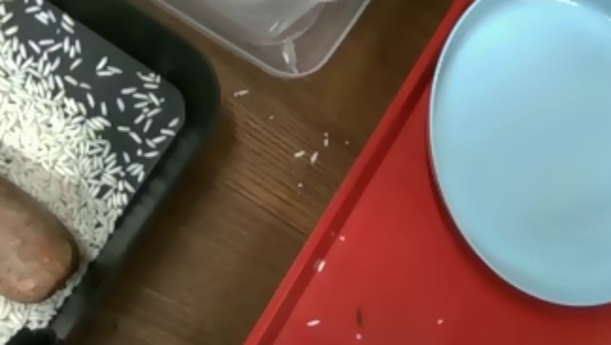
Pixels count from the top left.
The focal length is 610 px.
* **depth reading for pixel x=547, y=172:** 0.333 metres
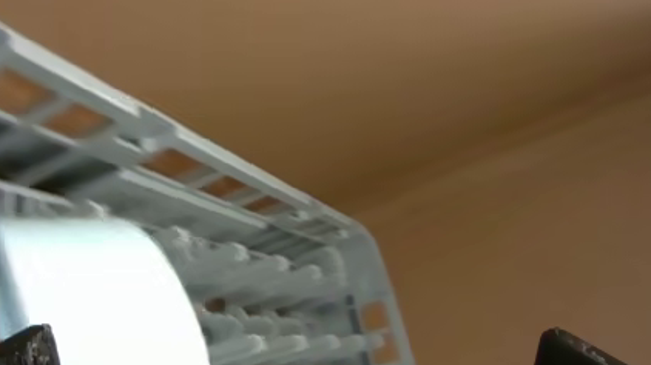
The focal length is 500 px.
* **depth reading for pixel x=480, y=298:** 0.623 metres
